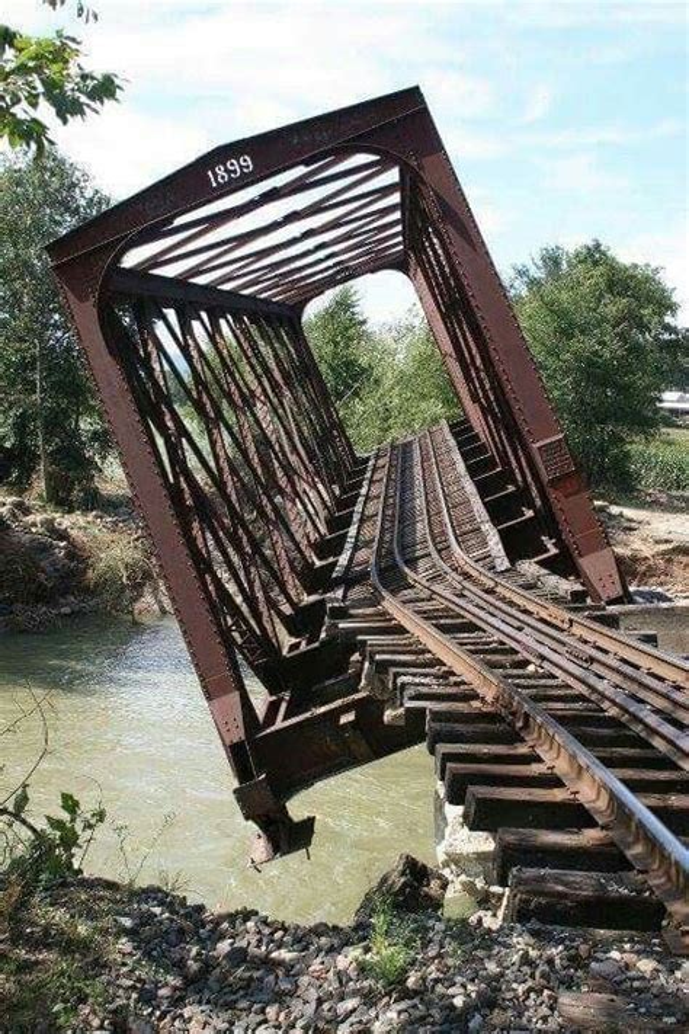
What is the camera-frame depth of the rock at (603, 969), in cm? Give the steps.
Edges: (589, 969), (622, 969)
True size parallel to the image plane ≈ 13.0 cm
Apparent size = 622 - 589 = 33 px
Focal length ≈ 950 px
Depth = focal length · true size / apparent size = 950 · 13.0 / 33 = 374.2 cm
